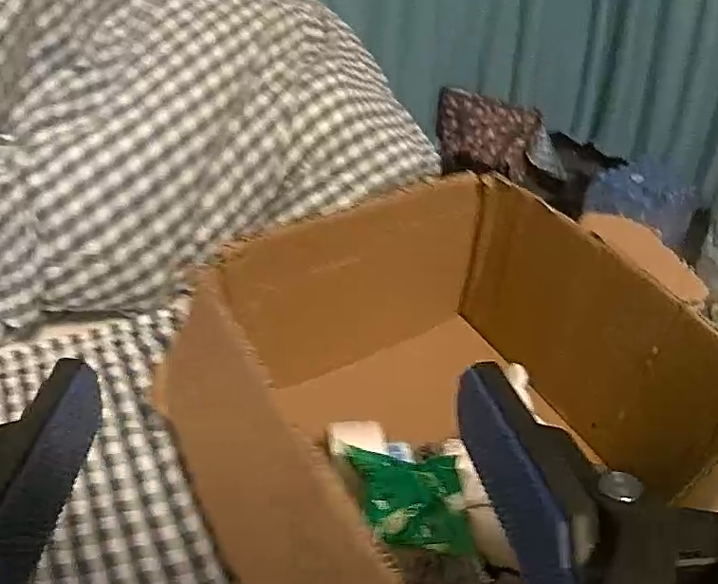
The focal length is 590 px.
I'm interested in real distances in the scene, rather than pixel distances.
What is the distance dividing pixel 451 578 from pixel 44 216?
1.271 feet

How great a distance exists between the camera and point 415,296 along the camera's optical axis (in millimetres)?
480

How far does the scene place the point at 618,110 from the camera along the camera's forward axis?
82.04 inches

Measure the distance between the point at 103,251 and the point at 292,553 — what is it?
11.80 inches

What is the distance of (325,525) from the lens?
0.237 metres

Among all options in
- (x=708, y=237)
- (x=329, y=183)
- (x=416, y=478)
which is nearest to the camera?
(x=416, y=478)

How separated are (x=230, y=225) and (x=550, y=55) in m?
1.929

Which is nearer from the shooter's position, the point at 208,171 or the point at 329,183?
the point at 208,171

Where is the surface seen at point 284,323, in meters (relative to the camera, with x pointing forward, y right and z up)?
(0.419, -0.053, -0.023)

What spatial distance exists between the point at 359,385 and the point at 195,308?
0.170 metres

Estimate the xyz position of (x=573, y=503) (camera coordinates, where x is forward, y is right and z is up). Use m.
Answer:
(0.087, 0.035, -0.035)

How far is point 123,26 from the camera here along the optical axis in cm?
47.5

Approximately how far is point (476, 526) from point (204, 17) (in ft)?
1.571

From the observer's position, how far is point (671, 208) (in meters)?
1.637

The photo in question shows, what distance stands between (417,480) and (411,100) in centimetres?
176.0

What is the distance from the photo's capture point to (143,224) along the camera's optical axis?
45.3 centimetres

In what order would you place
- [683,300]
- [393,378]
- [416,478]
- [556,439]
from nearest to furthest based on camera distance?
[556,439]
[416,478]
[683,300]
[393,378]

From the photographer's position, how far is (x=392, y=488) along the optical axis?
0.279m

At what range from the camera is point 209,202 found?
498 millimetres

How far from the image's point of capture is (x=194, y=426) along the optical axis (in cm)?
34.0

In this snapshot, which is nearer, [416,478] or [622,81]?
[416,478]

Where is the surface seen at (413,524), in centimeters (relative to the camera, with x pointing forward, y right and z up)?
(28.0, 3.0, -11.8)

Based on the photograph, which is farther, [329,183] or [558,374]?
[329,183]
